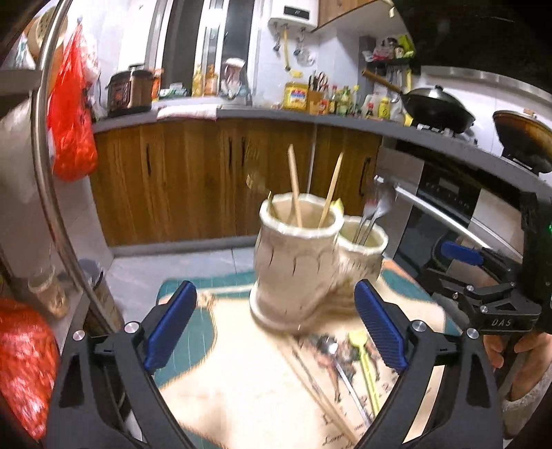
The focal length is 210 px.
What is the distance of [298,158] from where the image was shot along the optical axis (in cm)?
109.2

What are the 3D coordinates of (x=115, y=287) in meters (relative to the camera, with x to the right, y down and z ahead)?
(-0.836, 0.320, 0.863)

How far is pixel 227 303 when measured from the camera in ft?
0.944

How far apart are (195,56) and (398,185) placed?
1629 mm

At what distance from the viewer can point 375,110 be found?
1106 millimetres

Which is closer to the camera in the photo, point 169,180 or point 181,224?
point 169,180

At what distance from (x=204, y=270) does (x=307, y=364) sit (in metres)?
0.956

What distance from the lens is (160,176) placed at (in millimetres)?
918

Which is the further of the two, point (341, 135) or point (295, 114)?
point (295, 114)

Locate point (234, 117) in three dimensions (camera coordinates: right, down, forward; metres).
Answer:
(-0.184, -0.511, 0.891)

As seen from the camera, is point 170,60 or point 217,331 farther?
point 170,60

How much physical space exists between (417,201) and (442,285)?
1.435 feet

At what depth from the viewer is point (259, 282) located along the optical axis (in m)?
0.234

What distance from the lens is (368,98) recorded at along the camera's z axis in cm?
112.5

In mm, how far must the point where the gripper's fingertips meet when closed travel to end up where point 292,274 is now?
73

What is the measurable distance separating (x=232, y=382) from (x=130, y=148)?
103.6 centimetres

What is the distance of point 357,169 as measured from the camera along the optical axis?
2.496 ft

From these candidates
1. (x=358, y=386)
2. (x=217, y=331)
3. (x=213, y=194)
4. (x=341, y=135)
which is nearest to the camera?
(x=358, y=386)

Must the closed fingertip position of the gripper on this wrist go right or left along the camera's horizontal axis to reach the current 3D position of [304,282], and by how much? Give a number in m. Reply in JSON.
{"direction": "right", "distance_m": 0.030}

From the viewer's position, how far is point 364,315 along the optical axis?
0.316 feet

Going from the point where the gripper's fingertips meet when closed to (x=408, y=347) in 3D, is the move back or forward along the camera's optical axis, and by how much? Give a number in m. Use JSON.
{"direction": "back", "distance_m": 0.072}

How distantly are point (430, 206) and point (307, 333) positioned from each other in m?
0.441

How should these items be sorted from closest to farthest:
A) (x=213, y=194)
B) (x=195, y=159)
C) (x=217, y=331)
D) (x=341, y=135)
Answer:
(x=217, y=331)
(x=341, y=135)
(x=195, y=159)
(x=213, y=194)

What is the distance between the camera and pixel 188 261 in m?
1.127

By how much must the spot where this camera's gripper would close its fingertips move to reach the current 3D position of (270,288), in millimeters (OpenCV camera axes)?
(-3, 31, 89)

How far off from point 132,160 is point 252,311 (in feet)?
3.144

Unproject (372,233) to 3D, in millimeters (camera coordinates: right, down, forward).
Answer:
(139, 9, 276)
